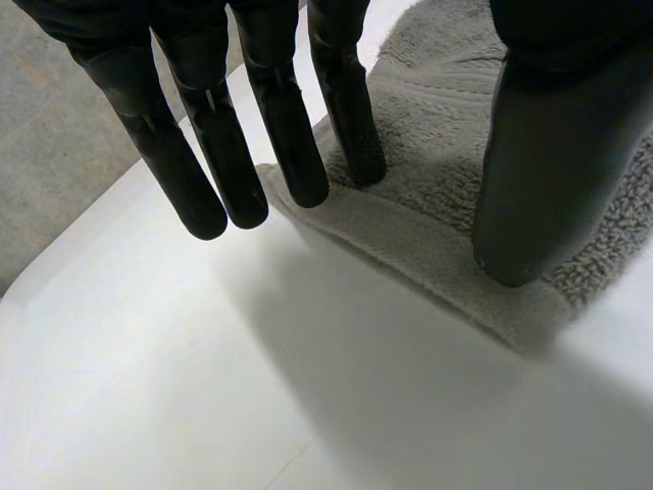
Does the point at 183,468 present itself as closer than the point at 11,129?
Yes

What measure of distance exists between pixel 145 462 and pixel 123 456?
2.0 cm

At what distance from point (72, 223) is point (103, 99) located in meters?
0.17

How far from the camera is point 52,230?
54.8cm

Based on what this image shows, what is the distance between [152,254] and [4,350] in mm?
209

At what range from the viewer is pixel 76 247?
18.63 inches

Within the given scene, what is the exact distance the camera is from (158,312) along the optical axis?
0.27m

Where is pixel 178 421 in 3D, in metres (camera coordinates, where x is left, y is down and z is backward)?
(0.074, 0.085, -0.196)

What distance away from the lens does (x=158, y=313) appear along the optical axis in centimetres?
27.1

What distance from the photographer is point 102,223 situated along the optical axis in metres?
0.48

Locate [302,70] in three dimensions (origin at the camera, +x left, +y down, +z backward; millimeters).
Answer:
(27, -189, -425)

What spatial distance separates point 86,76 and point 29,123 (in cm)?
9.1

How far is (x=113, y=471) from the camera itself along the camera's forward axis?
199 millimetres

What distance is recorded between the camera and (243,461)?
0.519 ft

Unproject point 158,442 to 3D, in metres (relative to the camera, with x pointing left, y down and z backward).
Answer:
(0.082, 0.095, -0.194)

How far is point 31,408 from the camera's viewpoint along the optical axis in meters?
0.29

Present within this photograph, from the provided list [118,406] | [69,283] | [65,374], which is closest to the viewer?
[118,406]

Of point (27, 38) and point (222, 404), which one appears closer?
point (222, 404)

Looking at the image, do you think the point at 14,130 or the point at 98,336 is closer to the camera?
the point at 98,336

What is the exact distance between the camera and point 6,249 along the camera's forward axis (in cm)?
53.1

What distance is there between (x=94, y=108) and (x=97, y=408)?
435mm

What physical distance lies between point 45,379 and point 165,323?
132mm

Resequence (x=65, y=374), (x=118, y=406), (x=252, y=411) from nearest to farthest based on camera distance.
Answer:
1. (x=252, y=411)
2. (x=118, y=406)
3. (x=65, y=374)
